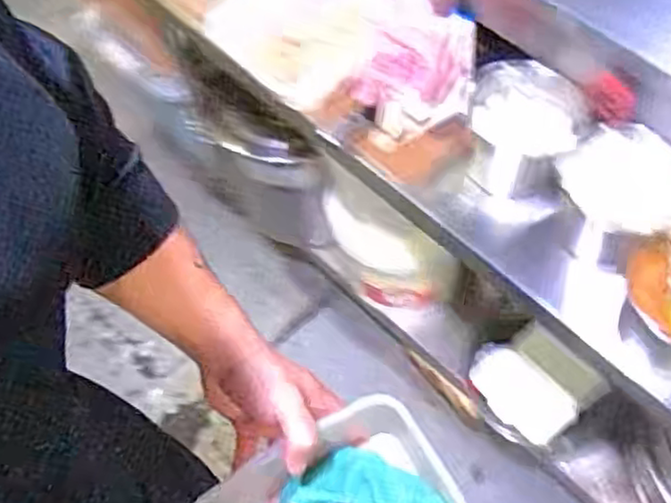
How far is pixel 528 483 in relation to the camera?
57.16 inches

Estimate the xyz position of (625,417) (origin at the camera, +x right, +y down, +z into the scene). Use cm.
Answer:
(50.5, 29.1, 115.8)

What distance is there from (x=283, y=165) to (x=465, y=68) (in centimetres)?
49.7

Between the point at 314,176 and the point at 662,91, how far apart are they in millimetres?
683

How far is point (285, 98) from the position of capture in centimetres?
95.6

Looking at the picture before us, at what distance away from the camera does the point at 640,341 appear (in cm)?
71.8

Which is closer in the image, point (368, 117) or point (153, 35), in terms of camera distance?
point (368, 117)

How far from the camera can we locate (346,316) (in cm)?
165.0

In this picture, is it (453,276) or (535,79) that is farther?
(453,276)

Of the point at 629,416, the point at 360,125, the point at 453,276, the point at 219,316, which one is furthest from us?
the point at 453,276

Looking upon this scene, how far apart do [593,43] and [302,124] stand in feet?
1.26

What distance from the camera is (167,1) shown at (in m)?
1.06

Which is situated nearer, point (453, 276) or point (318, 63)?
point (318, 63)

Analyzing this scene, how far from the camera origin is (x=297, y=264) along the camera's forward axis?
170.6 centimetres

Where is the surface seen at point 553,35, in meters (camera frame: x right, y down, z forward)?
(0.262, -0.260, 0.822)

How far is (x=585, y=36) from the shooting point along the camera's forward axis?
0.75m

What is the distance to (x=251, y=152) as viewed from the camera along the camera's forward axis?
1334 millimetres

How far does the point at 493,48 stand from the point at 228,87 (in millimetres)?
643

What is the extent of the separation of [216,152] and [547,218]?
1.14 m

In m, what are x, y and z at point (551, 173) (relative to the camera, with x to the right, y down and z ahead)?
(0.247, -0.089, 0.776)

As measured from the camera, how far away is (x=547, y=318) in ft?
2.48

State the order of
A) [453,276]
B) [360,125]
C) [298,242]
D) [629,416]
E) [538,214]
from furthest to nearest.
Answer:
[298,242] → [453,276] → [629,416] → [360,125] → [538,214]

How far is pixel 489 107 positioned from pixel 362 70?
17.1 centimetres
